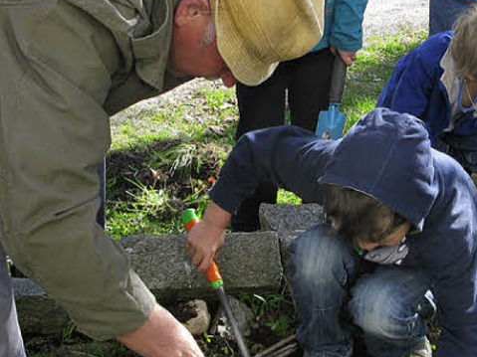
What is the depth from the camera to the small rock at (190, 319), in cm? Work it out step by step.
Opposite edges: (173, 313), (210, 313)
Physical size across the view ≈ 11.4 cm
Size in the image = 210 - 173 = 37 px
Focal length ≈ 910 px
Distance from the camera = focal length * physical size / size in the image = 910 * 11.4 / 37 = 280.4 cm
